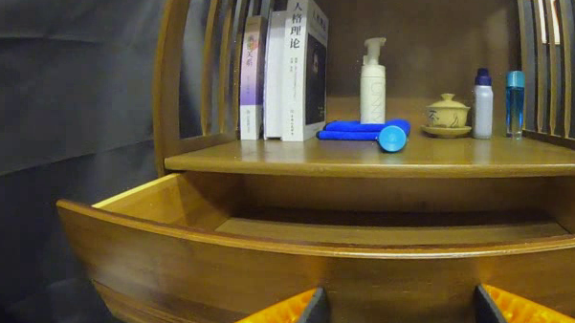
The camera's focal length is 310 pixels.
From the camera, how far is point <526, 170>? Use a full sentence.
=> Looking through the camera, point <526, 170> is about 9.0 inches away.
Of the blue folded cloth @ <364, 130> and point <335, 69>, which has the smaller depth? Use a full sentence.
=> Measured from the camera, the closer of the blue folded cloth @ <364, 130> and point <335, 69> is the blue folded cloth @ <364, 130>.
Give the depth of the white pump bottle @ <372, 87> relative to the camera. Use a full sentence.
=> In this image, the depth of the white pump bottle @ <372, 87> is roughly 19.4 inches.
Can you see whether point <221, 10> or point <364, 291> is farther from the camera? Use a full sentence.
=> In this photo, of point <221, 10> and point <364, 291>, the more distant one is point <221, 10>.
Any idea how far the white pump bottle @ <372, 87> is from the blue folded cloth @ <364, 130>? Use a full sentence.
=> The segment joining the white pump bottle @ <372, 87> and the blue folded cloth @ <364, 130> has a length of 3.6 inches.
